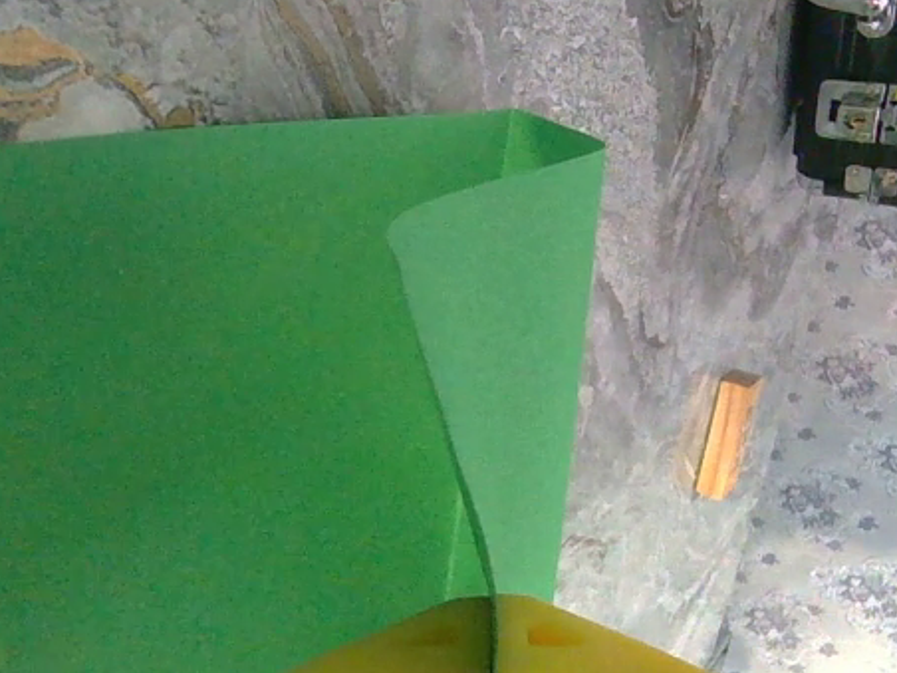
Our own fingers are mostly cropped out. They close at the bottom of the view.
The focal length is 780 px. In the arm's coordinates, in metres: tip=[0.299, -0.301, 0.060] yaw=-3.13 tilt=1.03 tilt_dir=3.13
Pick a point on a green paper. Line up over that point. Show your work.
Green paper: at (181, 421)
Where the gripper would land: (241, 524)
Offset right in the picture ≈ -0.006 m
Offset up in the picture ≈ 0.020 m
Picture right, in the arm's axes = (cos(yaw), sin(yaw)) = (cos(-3.13), sin(-3.13)) = (-1.000, -0.012)
Picture up, in the arm's axes = (-sin(yaw), cos(yaw)) = (0.012, -1.000)
Move = offset right × picture right + offset up × picture up = -0.006 × (-1.000, -0.012) + 0.020 × (0.012, -1.000) = (0.006, -0.020) m
Goal = tip + move = (0.299, -0.301) + (0.006, -0.020) = (0.305, -0.321) m
Length of the move = √(0.006² + (-0.020)²) = 0.021 m
Lined up before moving (within 0.02 m)? 0.021 ≥ 0.02, so no
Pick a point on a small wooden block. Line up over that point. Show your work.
Small wooden block: at (737, 388)
Where the gripper would land: (241, 524)
Offset right in the picture ≈ 0.285 m
Offset up in the picture ≈ -0.112 m (measured in the arm's xy plane; from this camera angle, the point appears above the landing spot)
Picture right, in the arm's axes = (cos(yaw), sin(yaw)) = (cos(-3.13), sin(-3.13)) = (-1.000, -0.012)
Picture up, in the arm's axes = (-sin(yaw), cos(yaw)) = (0.012, -1.000)
Move = offset right × picture right + offset up × picture up = 0.285 × (-1.000, -0.012) + (-0.112) × (0.012, -1.000) = (-0.286, 0.109) m
Goal = tip + move = (0.299, -0.301) + (-0.286, 0.109) = (0.013, -0.192) m
Length of the move = √((-0.286)² + 0.109²) = 0.306 m
Lined up before moving (within 0.02 m)? 0.306 ≥ 0.02, so no
